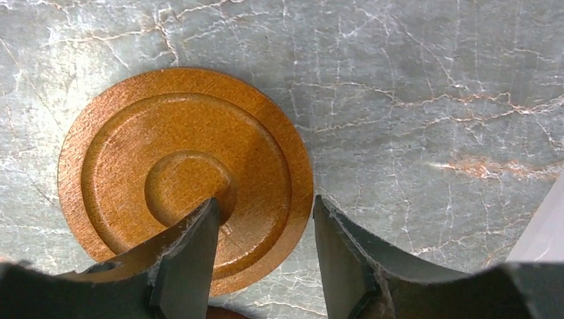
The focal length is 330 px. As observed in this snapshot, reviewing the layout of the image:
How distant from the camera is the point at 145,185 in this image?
14.4 centimetres

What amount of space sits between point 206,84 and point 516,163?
0.156 m

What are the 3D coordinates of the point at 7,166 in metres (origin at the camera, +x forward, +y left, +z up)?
(0.141, 0.123, -0.003)

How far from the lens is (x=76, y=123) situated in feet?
0.439

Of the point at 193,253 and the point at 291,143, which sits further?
the point at 291,143

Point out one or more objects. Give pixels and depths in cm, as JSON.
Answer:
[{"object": "coaster", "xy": [139, 136], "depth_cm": 13.7}]

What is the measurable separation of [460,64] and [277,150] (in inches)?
3.51

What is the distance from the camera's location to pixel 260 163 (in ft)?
0.481

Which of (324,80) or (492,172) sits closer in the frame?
(324,80)

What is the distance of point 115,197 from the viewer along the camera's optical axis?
14.4 cm

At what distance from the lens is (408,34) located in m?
0.142

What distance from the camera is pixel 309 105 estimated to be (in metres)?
0.147

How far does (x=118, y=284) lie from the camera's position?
0.050 meters

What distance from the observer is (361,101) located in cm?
14.9

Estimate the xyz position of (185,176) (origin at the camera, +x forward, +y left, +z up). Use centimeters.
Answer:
(14.5, 4.3, -0.8)

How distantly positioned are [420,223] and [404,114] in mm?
60

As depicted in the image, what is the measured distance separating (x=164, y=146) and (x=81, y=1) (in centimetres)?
6.3

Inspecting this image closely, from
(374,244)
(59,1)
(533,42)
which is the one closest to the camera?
(374,244)
